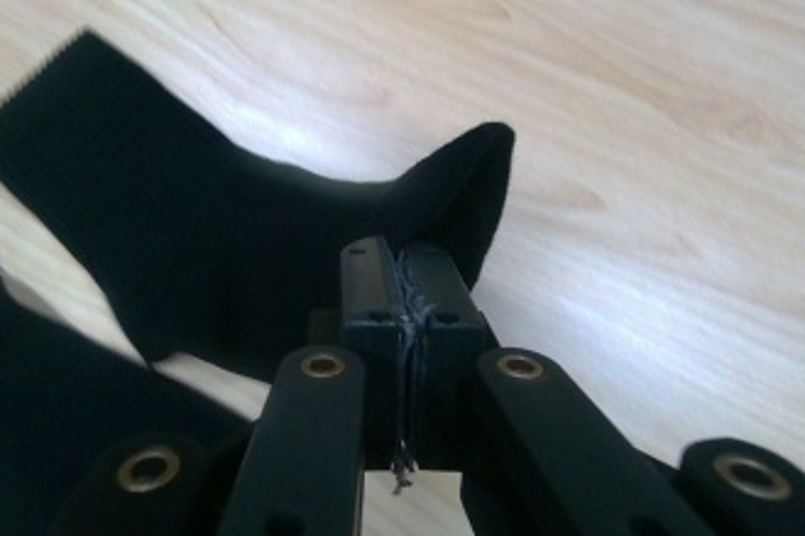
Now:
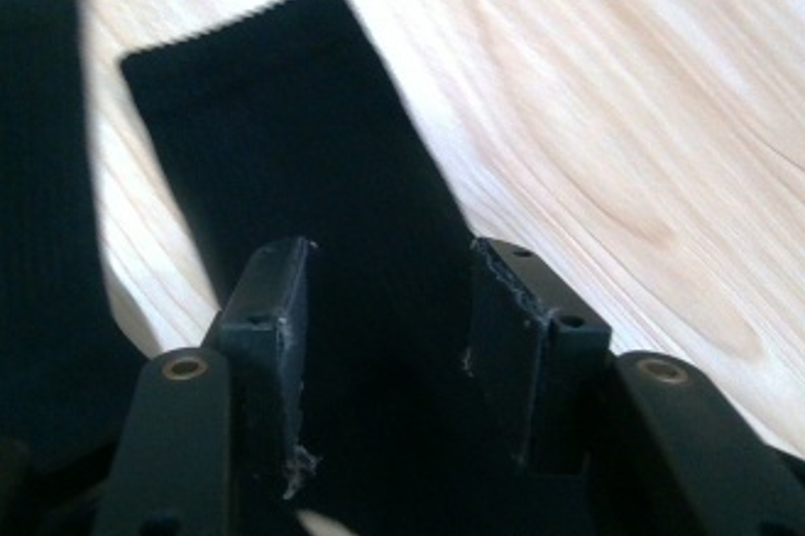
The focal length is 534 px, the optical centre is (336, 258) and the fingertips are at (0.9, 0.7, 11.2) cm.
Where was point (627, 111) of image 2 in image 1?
[334, 27]
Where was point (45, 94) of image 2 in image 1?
out of view
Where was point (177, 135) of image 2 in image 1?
[14, 168]
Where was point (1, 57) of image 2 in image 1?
out of view
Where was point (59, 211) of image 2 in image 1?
out of view
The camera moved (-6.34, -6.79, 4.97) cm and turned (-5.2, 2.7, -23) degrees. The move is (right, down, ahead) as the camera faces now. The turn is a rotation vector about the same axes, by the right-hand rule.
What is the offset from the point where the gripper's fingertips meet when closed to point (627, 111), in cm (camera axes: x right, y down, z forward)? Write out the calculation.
In image 1: (334, 27)
Lens distortion: small
Corrected for the turn = (334, 27) rotated by (5.2, -2.7, 23) degrees = (413, -17)
Disparity in x = 413 - 627 = -214 px
Pixels from centre = 413 - 336 = 77 px
Depth = (focal length * move right - pixels from centre * move ahead) / disparity = (534 * (-6.34) - 77 * 4.97) / (-214) = (-3385.56 - 382.69) / (-214) = -3768.25 / (-214) = 17.6 cm
Right of the camera = (x - centre x) * depth / focal length = (627 - 336) * 17.6 / 534 = 9.6 cm
Down from the camera = (y - centre y) * depth / focal length = (111 - 258) * 17.6 / 534 = -4.8 cm
From the fingertips = (right, down, depth) - fingertips = (9.6, -4.8, 17.6) - (0.9, 0.7, 11.2) = (8.7, -5.5, 6.4) cm
Between the fingers? no
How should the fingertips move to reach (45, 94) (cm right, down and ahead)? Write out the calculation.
In image 1: out of view, so can't triangulate
Estimated depth ~ 15.0 cm
Right of the camera ~ -8.3 cm
Down from the camera ~ -4.7 cm
From the fingertips = (right, down, depth) - fingertips = (-8.3, -4.7, 15.0) - (0.9, 0.7, 11.2) = (-9.2, -5.4, 3.8) cm
Between the fingers? no
